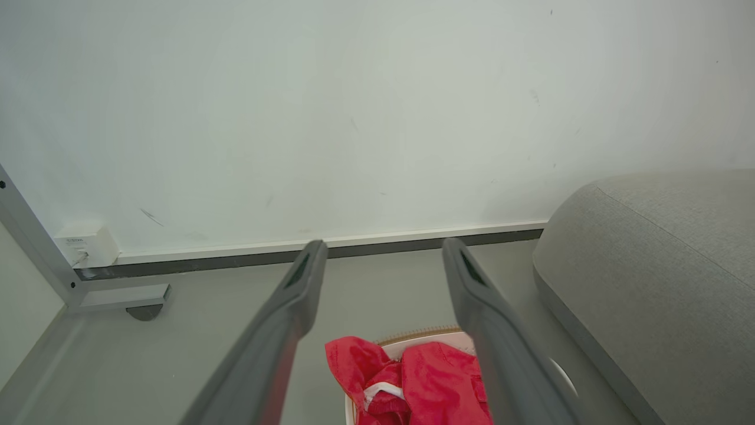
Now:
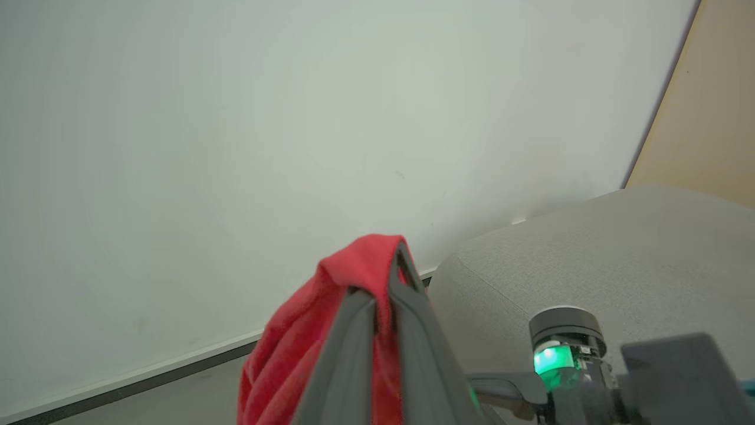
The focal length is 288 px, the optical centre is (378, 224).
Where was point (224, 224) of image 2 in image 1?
[353, 113]
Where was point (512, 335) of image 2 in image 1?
[664, 269]
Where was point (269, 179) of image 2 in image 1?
[404, 72]
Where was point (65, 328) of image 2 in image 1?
[208, 187]
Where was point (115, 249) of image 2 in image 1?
[259, 119]
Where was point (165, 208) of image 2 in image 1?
[307, 85]
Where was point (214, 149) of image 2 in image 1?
[361, 28]
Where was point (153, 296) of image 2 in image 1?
[281, 175]
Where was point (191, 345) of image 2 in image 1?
[300, 233]
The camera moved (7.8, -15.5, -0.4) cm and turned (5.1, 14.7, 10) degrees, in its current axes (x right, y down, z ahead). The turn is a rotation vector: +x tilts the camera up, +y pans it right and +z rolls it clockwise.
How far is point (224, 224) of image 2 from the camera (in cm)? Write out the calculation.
Match in image 1: (353, 113)
Lens distortion: small
Corrected for the turn = (353, 113) rotated by (-5.1, -14.7, -10) degrees = (259, 148)
Disparity in y = 148 − 224 = -76 px
Pixels from centre = 148 − 224 = -76 px
Depth = (focal length × move down − pixels from centre × move ahead) ÷ disparity = (288 × (-15.5) − (-76) × (-0.4)) ÷ (-76) = (-4464 − 30.4) ÷ (-76) = -4494.4 ÷ (-76) = 59.1 cm
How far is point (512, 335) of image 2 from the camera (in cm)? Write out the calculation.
Match in image 1: (664, 269)
Lens distortion: too large to triangulate
Depth by eye ≈ 50.5 cm
